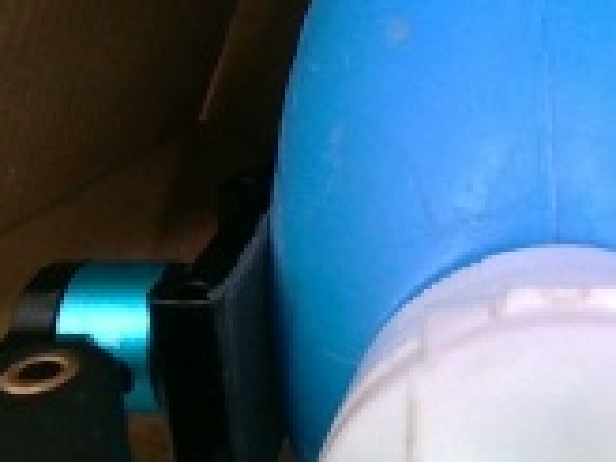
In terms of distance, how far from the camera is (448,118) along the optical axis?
0.076 metres

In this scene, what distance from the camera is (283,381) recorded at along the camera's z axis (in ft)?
0.301

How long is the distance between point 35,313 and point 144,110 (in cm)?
11.6

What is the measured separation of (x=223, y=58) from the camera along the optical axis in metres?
0.235

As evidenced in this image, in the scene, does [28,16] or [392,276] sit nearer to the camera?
[392,276]

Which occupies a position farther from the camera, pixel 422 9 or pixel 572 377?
pixel 422 9

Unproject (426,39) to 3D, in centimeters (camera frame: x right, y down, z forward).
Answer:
(1.2, -1.9, 7.9)

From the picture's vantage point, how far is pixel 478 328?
0.060 metres

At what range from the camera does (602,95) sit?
7.2cm

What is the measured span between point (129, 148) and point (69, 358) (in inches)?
4.92

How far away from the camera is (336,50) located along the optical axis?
86 mm

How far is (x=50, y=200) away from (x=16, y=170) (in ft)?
0.072

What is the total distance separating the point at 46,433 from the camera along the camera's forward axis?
0.222ft

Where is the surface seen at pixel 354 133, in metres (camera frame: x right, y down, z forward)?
(0.005, -0.010, 0.082)

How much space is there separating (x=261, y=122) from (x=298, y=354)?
0.159m

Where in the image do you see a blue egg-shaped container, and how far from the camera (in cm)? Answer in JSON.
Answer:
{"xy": [542, 92], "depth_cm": 7.3}

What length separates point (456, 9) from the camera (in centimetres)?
7.9

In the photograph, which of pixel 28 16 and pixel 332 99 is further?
pixel 28 16
